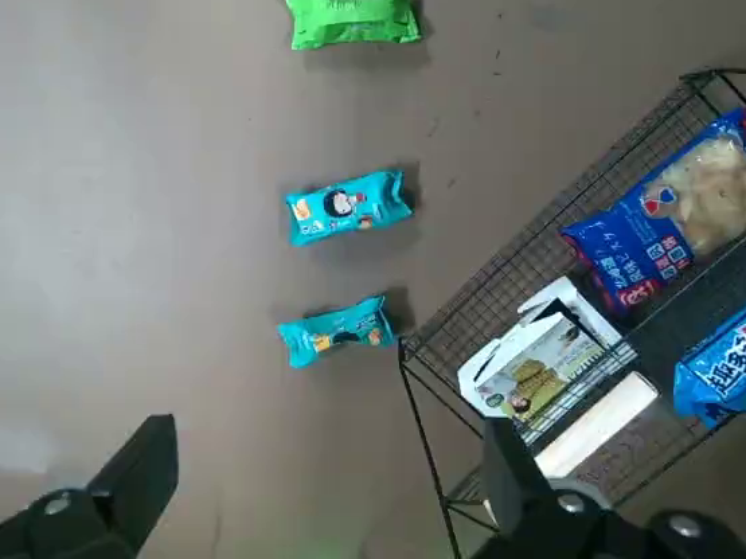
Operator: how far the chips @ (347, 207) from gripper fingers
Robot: 37.8 cm
